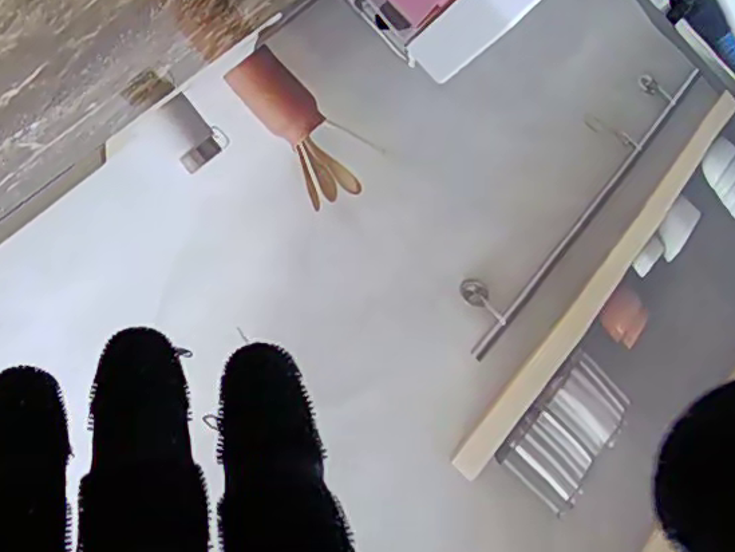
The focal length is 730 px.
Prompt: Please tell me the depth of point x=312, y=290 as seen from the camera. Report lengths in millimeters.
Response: 720 mm

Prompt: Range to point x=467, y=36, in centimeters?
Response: 45.2 cm

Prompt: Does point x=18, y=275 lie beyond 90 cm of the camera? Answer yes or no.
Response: no

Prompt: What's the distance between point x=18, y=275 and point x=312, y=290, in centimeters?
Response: 28.0 cm

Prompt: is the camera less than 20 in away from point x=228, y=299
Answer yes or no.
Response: no

